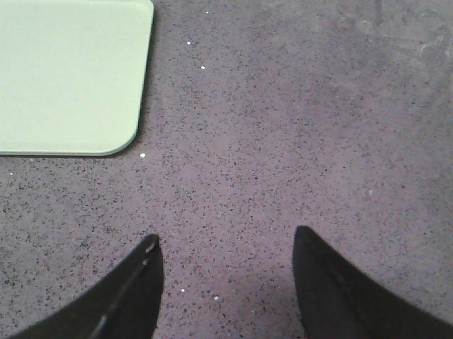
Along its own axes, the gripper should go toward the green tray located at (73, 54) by 18.9 cm to the left and 4.3 cm up.
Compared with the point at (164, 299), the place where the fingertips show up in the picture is higher.
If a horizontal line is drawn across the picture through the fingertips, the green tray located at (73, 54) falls above it.
